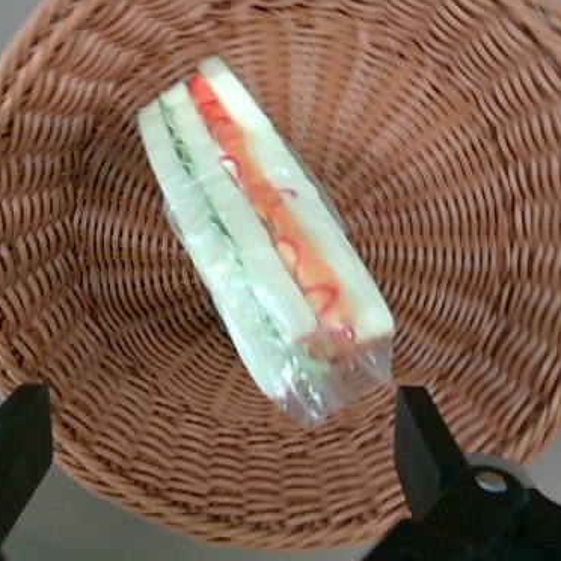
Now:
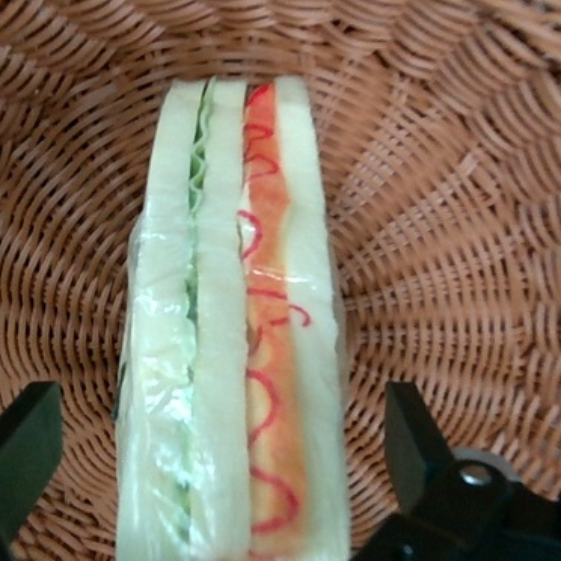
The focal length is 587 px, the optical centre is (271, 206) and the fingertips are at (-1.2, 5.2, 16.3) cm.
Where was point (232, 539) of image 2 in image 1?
[303, 324]
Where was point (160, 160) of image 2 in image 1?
[156, 160]
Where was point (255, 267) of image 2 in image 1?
[246, 183]
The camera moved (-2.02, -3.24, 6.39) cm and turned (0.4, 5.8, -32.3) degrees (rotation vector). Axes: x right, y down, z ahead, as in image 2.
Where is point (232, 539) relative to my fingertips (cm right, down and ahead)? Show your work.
Match in image 1: (303, 324)
Lens distortion: small
Without the rotation = (303, 324) rotated by (-0.4, -5.8, 32.3) degrees = (177, 311)
Parallax in y = 311 - 539 = -228 px
Pixels from centre = 311 - 206 = 105 px
Depth = (focal length · move down - pixels from centre · move ahead) / parallax = (587 · (-3.24) - 105 · 6.39) / (-228) = (-1901.88 - 670.95) / (-228) = -2572.83 / (-228) = 11.3 cm
Right of the camera = (x - centre x) · depth / focal length = (232 - 271) · 11.3 / 587 = -0.8 cm
Down from the camera = (y - centre y) · depth / focal length = (539 - 206) · 11.3 / 587 = 6.4 cm
Offset = (right, down, depth) - fingertips = (-0.8, 6.4, 11.3) - (-1.2, 5.2, 16.3) = (0.4, 1.2, -5.0) cm
Would the fingertips close on that exact spot? no
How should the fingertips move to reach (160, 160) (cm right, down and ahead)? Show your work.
Match in image 1: (156, 160)
Lens distortion: small
Without the rotation = (156, 160) rotated by (-0.4, -5.8, 32.3) degrees = (139, 91)
Parallax in y = 91 - 160 = -69 px
Pixels from centre = 91 - 206 = -115 px
Depth = (focal length · move down - pixels from centre · move ahead) / parallax = (587 · (-3.24) - (-115) · 6.39) / (-69) = (-1901.88 - (-734.85)) / (-69) = -1167.03 / (-69) = 16.9 cm
Right of the camera = (x - centre x) · depth / focal length = (160 - 271) · 16.9 / 587 = -3.2 cm
Down from the camera = (y - centre y) · depth / focal length = (160 - 206) · 16.9 / 587 = -1.3 cm
Offset = (right, down, depth) - fingertips = (-3.2, -1.3, 16.9) - (-1.2, 5.2, 16.3) = (-2.0, -6.5, 0.6) cm
Would the fingertips close on that exact spot? no
